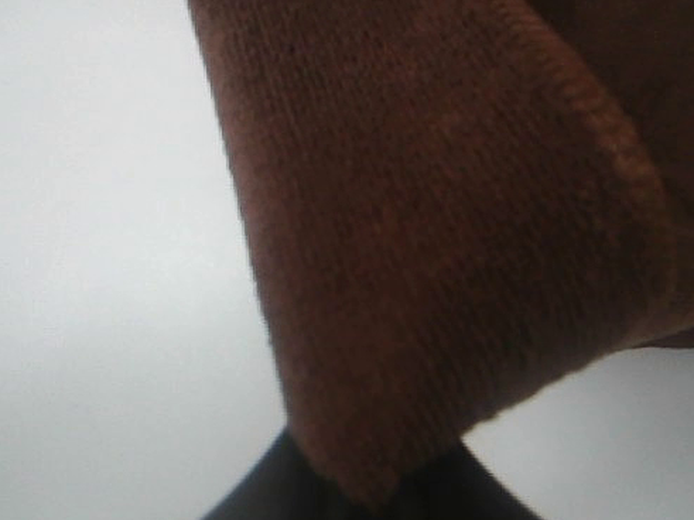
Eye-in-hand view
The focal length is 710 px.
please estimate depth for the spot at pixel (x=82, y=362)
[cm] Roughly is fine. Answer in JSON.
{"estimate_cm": 29}
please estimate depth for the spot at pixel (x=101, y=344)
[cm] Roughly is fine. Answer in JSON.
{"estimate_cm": 29}
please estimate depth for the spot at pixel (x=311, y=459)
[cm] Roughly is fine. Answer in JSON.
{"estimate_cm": 8}
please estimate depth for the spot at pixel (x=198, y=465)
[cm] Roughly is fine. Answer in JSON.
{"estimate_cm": 27}
